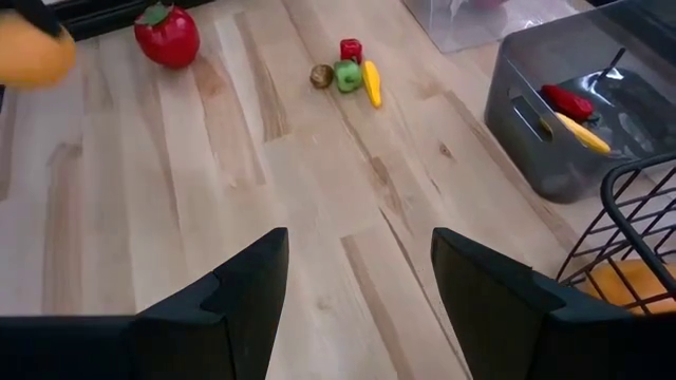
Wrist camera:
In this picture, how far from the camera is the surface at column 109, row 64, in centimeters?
approximately 44.1 centimeters
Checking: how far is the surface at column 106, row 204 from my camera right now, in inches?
approximately 13.1 inches
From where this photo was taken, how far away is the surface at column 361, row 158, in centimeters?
approximately 33.7 centimeters
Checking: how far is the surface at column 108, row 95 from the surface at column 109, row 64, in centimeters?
approximately 5.9 centimeters
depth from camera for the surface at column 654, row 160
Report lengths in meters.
approximately 0.175 meters
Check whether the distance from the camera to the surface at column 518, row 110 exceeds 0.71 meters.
no
